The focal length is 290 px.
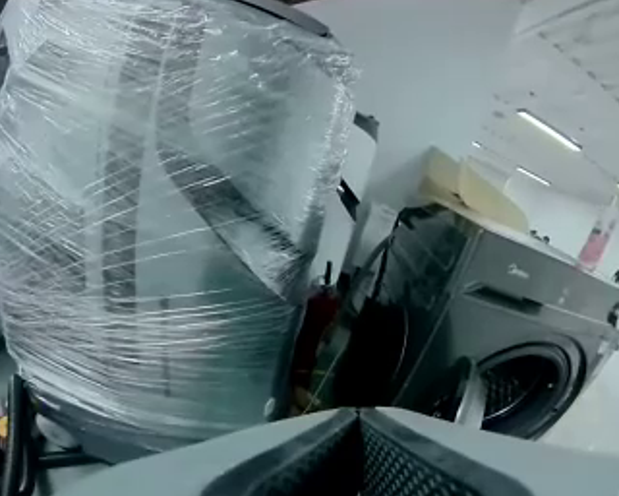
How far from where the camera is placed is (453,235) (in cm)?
53.7

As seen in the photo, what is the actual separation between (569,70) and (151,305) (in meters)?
3.71

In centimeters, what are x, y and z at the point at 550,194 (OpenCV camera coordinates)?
(516.7, -125.1, 504.4)

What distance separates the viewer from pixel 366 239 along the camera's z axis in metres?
1.51

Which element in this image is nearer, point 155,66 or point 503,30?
point 155,66

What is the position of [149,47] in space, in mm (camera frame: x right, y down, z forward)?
(-222, -269, 340)

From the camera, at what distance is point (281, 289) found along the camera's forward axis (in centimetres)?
51.5

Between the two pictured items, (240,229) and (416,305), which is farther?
(416,305)

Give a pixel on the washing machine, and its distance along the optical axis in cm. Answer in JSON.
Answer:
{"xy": [513, 341], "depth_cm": 49.3}

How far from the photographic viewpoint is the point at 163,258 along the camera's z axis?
43.3 cm

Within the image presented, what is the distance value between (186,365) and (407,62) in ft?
6.10

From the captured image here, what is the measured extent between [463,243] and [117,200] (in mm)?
573

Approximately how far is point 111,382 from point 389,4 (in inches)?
81.67

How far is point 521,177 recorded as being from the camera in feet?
16.77

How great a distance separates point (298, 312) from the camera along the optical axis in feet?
1.90

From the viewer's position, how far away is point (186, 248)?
0.43 m

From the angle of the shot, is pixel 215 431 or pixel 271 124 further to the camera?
pixel 215 431

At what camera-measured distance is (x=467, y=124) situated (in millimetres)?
1682
